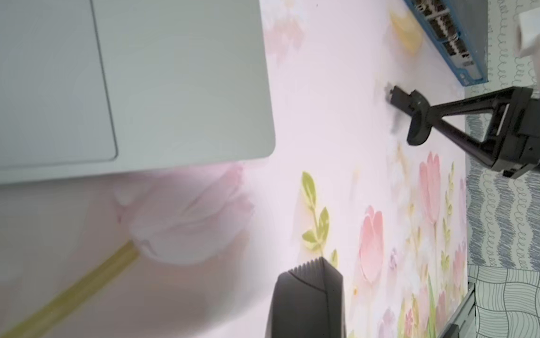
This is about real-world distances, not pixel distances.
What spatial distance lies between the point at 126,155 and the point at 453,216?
571 millimetres

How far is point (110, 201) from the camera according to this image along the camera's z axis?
0.418 feet

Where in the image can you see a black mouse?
(308, 306)

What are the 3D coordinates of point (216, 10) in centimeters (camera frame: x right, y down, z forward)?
(-2.4, -6.9, 16.1)

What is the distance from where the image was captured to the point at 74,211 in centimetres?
11.9

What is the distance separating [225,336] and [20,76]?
0.129 meters

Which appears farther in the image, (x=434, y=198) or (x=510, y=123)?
(x=434, y=198)

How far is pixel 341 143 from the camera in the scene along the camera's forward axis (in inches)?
10.08

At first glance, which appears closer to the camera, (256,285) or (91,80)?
(91,80)

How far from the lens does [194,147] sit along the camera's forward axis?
0.146m

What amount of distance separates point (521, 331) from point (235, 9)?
81.5 cm

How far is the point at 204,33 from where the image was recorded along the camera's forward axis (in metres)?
0.155

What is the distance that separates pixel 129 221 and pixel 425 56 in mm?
440

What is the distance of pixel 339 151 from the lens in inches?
9.99

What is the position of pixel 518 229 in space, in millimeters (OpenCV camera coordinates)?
(535, 121, 617)

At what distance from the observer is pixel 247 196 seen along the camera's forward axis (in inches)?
7.01

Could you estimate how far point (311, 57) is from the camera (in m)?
0.232

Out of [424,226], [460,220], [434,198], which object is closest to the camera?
[424,226]
